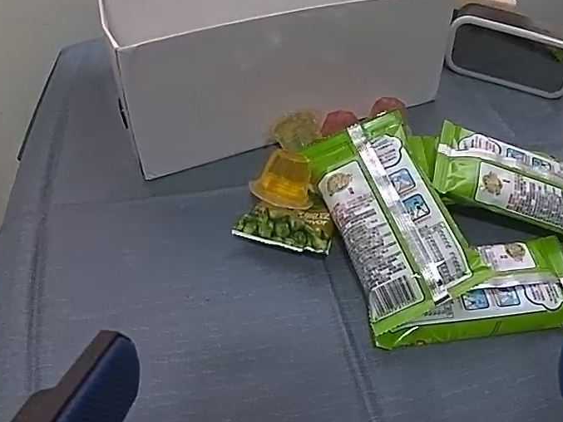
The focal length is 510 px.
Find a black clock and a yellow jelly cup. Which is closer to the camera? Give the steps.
Black clock: pixel (512, 48), depth ≈ 49.8 cm
Yellow jelly cup: pixel (283, 180), depth ≈ 35.1 cm
Compare the depths: 35.1 < 49.8
Closer to the camera: yellow jelly cup
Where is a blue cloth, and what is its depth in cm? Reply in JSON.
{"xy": [237, 400], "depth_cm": 26.6}
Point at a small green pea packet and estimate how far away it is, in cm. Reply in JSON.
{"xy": [283, 230], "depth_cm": 33.6}
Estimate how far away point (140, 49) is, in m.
0.31
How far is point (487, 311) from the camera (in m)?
0.30
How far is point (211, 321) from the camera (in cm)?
30.2
